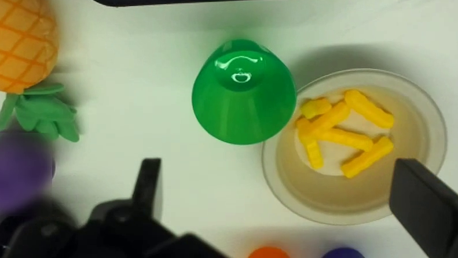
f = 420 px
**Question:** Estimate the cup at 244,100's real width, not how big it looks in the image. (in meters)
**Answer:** Roughly 0.078 m.

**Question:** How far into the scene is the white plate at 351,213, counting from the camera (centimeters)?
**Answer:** Roughly 41.8 cm.

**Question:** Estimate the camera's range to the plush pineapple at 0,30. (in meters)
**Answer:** Roughly 0.317 m.

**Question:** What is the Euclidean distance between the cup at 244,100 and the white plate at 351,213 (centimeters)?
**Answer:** Roughly 17.9 cm.

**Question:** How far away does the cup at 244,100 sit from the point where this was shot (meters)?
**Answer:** Roughly 0.334 m.

